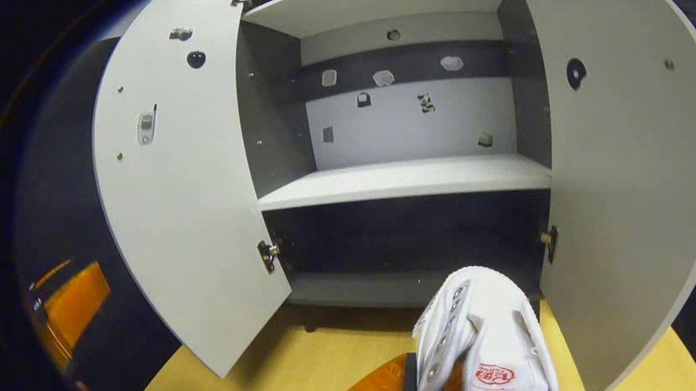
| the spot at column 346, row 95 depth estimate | 24.7 inches. |
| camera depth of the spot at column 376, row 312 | 21.9 inches. |
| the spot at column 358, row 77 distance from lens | 23.7 inches. |
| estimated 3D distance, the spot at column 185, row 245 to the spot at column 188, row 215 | 1.7 inches. |
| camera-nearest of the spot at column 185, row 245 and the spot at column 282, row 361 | The spot at column 185, row 245. |
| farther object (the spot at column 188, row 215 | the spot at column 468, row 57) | The spot at column 468, row 57. |
